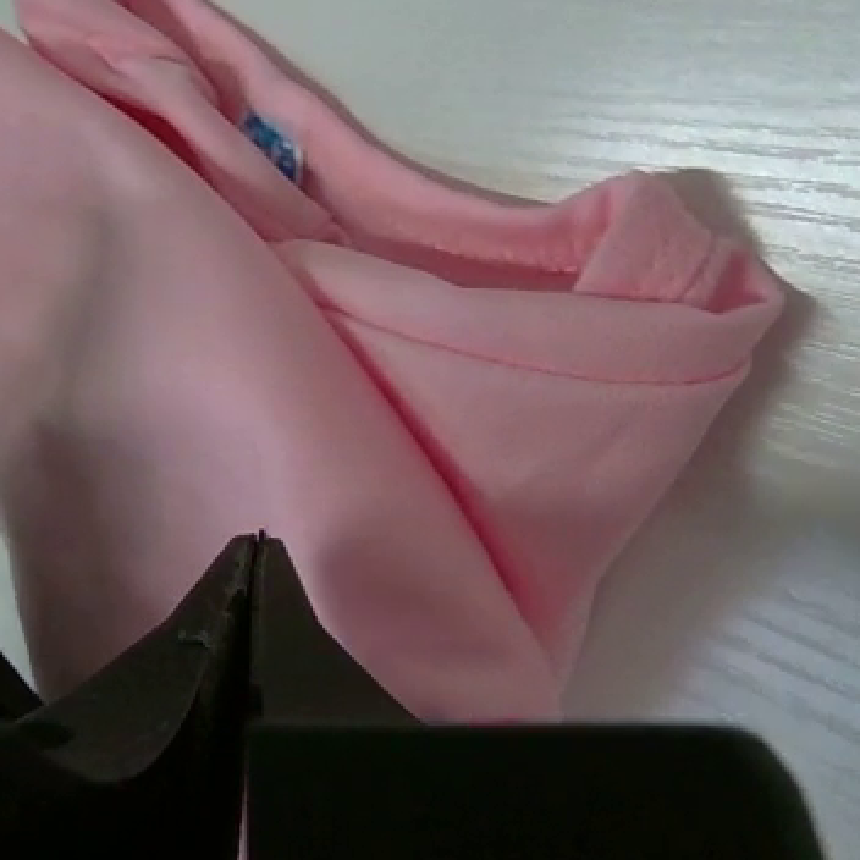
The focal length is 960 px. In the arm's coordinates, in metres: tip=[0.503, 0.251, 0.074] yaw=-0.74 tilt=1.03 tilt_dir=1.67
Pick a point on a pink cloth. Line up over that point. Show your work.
Pink cloth: pixel (428, 379)
Spot straight below the gripper: (325, 536)
Offset right in the image ≈ 0.002 m
Offset up in the image ≈ 0.023 m
Image right, in the arm's axes = (cos(yaw), sin(yaw)) = (cos(-0.74), sin(-0.74)) = (0.738, -0.674)
Image up, in the arm's axes = (-sin(yaw), cos(yaw)) = (0.674, 0.738)
Move = offset right * image right + offset up * image up = 0.002 * (0.738, -0.674) + 0.023 * (0.674, 0.738) = (0.017, 0.016) m
New position = tip + move = (0.503, 0.251) + (0.017, 0.016) = (0.520, 0.267) m
Distance to move = sqrt(0.017^2 + 0.016^2) = 0.023 m
Lined up already (within 0.02 m)? 0.023 >= 0.02, so no
